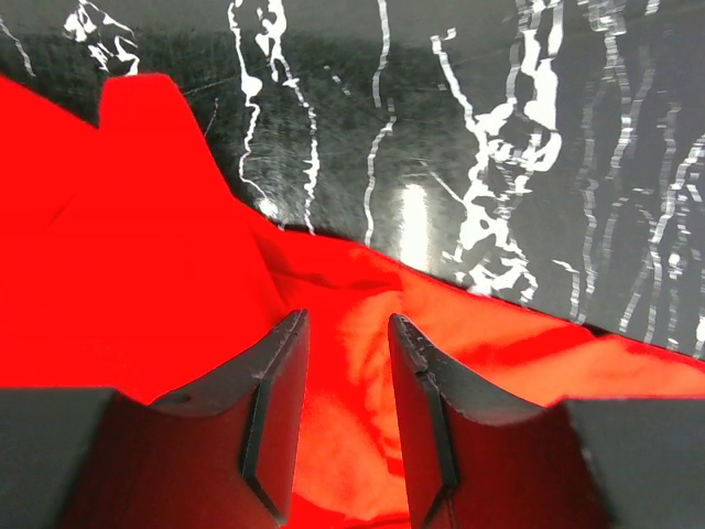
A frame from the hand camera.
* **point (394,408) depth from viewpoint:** 21 cm
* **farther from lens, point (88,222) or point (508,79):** point (508,79)
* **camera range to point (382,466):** 20 cm
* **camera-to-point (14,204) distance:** 13 cm
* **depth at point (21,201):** 13 cm
